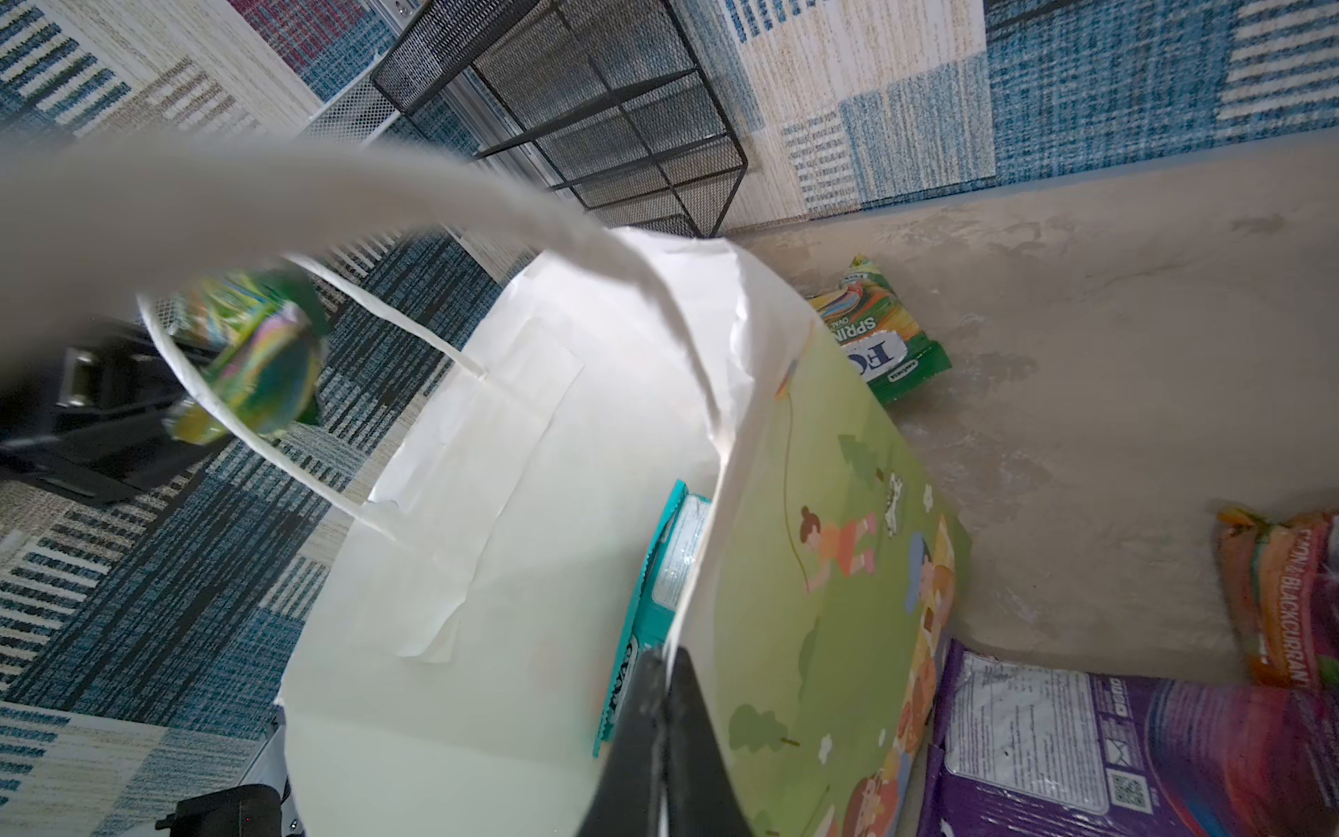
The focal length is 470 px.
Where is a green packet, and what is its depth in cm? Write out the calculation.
Pixel: (876, 329)
Opposite edges: (841, 281), (918, 384)
Apparent size = sqrt((918 - 841)^2 + (384 - 281)^2) = 129 px
Real size ≈ 10.7 cm
Depth = focal length * real size / apparent size = 470 * 10.7 / 129 = 39.0 cm
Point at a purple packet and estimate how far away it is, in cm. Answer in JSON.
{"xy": [1062, 754], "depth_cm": 21.0}
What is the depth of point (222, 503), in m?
0.574
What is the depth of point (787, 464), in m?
0.134
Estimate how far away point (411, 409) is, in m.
0.714
